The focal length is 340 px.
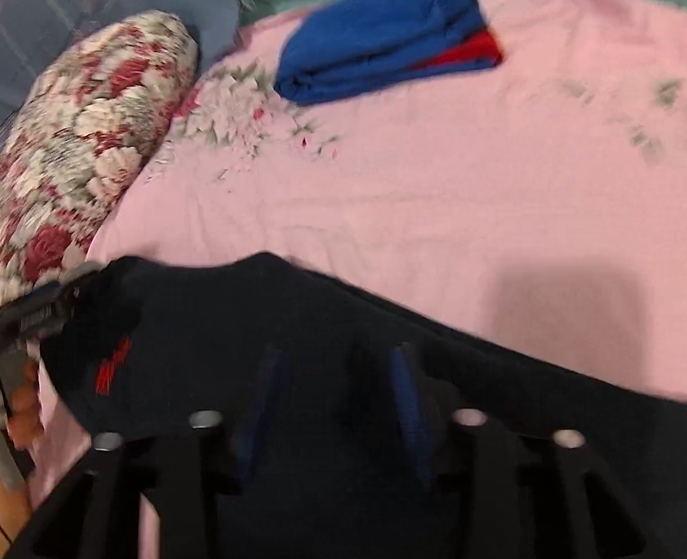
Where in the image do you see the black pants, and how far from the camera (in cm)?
(322, 328), 17.6 cm

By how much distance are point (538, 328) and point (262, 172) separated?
235 mm

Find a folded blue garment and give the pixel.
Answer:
(383, 38)

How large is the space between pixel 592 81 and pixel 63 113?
63.1 centimetres

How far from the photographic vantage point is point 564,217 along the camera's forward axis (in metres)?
0.161

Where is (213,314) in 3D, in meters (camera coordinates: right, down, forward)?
(-0.076, 0.021, 0.191)

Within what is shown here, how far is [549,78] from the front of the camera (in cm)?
20.2

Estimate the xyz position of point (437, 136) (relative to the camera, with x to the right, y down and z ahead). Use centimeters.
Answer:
(6.6, -10.0, 22.0)

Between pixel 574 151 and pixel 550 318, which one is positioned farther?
pixel 574 151

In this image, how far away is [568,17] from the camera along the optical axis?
0.641 feet

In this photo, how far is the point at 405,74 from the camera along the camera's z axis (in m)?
0.247

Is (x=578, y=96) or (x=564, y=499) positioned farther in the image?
(x=578, y=96)

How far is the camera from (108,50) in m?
0.341

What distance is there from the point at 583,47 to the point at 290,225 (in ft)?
0.972

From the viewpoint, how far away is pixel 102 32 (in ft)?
1.119

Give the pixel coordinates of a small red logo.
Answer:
(113, 367)

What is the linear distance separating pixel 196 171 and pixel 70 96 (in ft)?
0.986

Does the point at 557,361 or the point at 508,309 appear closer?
the point at 557,361

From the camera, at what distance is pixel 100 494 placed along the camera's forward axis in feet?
0.154

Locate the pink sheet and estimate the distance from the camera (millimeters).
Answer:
(455,194), 195 millimeters

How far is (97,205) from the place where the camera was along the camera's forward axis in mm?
364
